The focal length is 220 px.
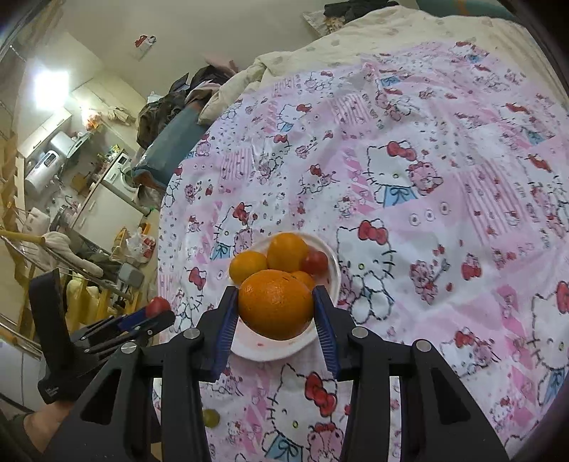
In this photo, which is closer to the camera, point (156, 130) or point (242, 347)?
point (242, 347)

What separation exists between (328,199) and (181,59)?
5.103ft

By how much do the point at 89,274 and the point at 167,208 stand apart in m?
1.100

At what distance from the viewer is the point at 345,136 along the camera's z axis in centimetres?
38.3

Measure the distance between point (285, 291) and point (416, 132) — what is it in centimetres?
35.6

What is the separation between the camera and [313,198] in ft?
1.183

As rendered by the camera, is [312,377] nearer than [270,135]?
Yes

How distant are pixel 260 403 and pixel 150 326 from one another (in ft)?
0.575

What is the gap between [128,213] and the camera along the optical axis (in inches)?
88.29

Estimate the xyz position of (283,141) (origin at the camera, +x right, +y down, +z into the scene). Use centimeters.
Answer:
(1.8, -21.8, 46.8)

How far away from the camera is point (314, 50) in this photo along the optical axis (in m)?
0.706

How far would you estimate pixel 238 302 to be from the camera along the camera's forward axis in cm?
11.0

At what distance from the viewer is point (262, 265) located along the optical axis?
31.0cm

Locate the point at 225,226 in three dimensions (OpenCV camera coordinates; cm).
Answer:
(-10.1, -2.1, 43.6)

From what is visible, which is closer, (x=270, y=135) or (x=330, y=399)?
(x=330, y=399)

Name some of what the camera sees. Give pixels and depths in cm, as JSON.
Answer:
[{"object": "round orange mandarin", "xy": [275, 303], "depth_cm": 10.1}]

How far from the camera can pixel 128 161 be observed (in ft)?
7.539

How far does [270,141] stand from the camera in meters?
0.488
